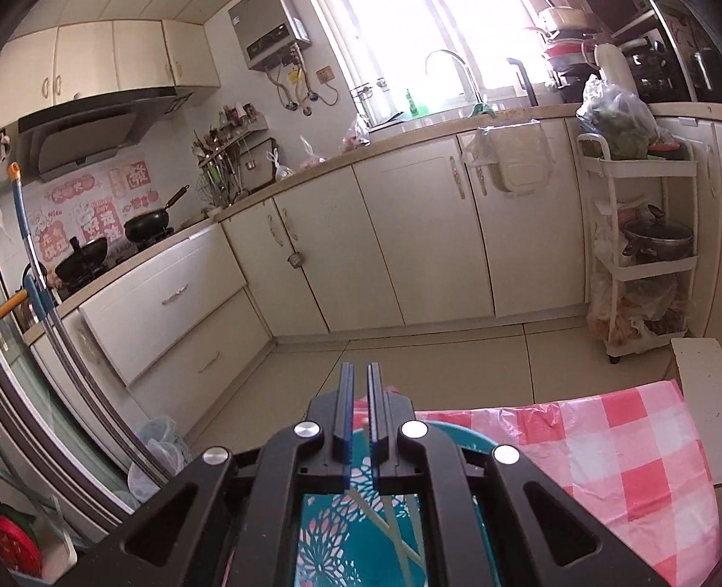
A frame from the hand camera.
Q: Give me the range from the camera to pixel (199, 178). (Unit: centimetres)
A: Pixel (199, 178) lies at roughly 165.2 cm from the camera.
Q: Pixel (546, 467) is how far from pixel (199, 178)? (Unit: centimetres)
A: The Euclidean distance from pixel (199, 178) to pixel (546, 467) measures 214.9 cm.
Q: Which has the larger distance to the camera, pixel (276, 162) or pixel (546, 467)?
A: In terms of distance to the camera, between pixel (276, 162) and pixel (546, 467) the larger belongs to pixel (276, 162).
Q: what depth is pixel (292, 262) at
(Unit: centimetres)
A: Pixel (292, 262) lies at roughly 119.9 cm from the camera.
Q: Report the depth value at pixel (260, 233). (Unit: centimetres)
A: The photo places pixel (260, 233) at a depth of 122.2 cm.
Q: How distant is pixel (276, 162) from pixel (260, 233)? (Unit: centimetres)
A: A string stretched from pixel (260, 233) to pixel (276, 162) would measure 35.2 cm.
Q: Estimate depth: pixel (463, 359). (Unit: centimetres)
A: Relative to the camera, pixel (463, 359) sits at a depth of 101.1 cm.
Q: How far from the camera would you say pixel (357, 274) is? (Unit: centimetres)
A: The photo places pixel (357, 274) at a depth of 116.8 cm.
